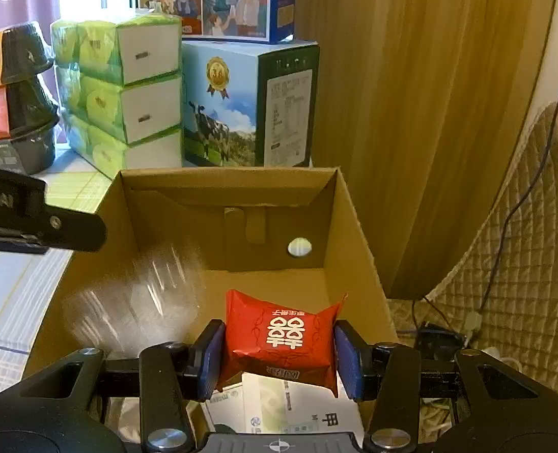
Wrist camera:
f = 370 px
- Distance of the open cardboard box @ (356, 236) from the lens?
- about 29.1 cm
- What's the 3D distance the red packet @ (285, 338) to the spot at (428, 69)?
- about 63.2 cm
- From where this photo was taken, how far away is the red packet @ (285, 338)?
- about 12.6 cm
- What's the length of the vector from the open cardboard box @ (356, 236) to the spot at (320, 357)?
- about 17.8 cm
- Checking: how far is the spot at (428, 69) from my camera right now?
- about 60.3 cm
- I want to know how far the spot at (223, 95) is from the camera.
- about 48.4 cm
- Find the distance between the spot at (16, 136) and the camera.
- about 50.7 cm
